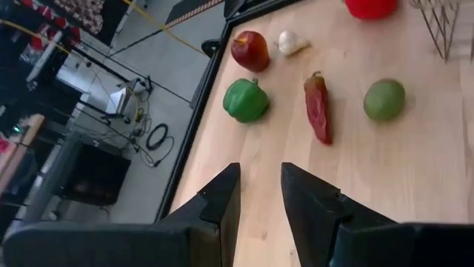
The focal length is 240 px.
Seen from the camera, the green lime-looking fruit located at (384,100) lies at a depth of three hundred twenty-one millimetres.
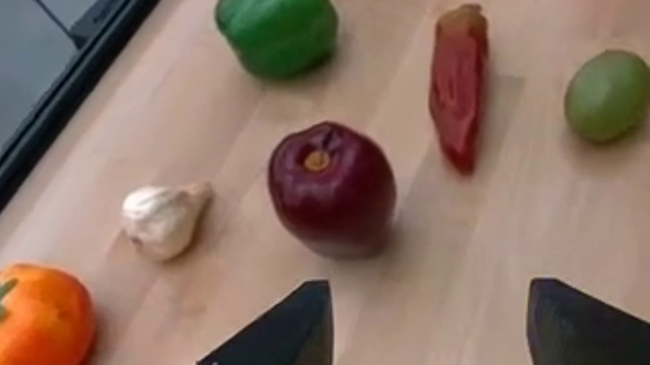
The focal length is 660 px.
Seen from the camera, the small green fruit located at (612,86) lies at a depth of three hundred ninety millimetres.
